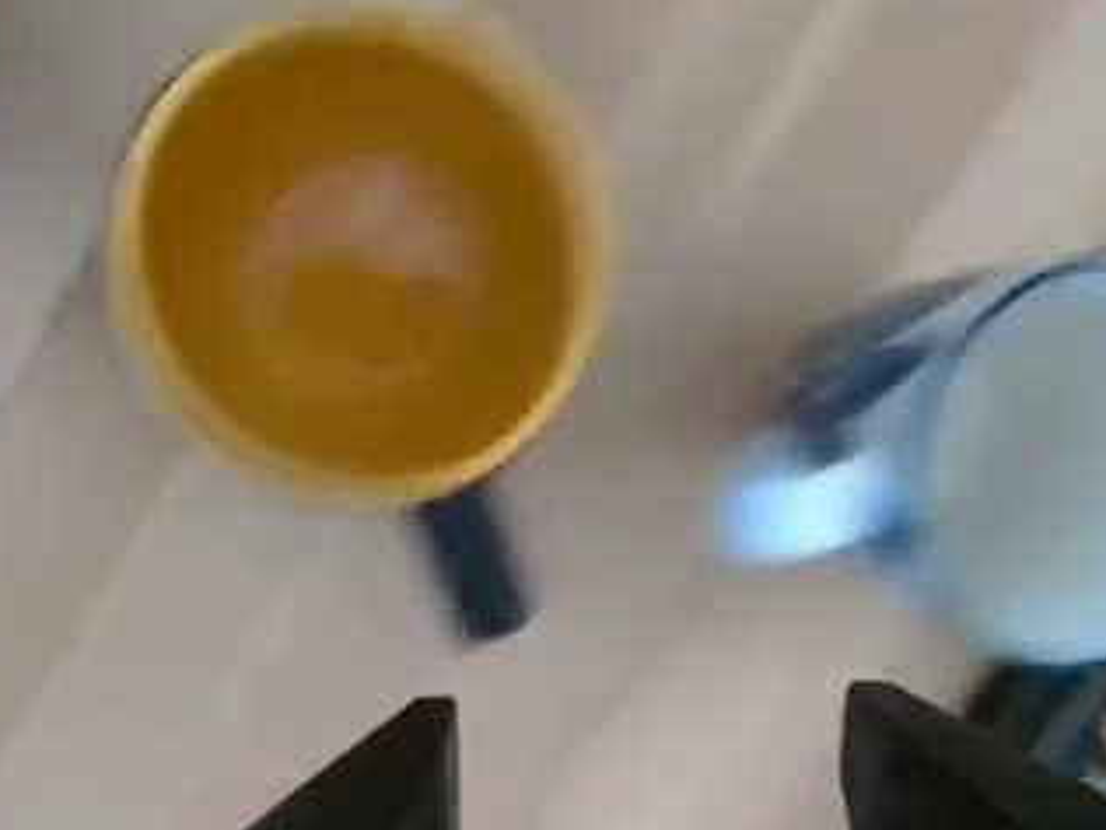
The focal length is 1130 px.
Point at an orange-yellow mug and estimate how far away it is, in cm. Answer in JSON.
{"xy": [358, 232], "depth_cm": 22.0}
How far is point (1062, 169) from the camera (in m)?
0.318
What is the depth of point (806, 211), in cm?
31.2
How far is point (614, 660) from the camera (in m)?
0.335
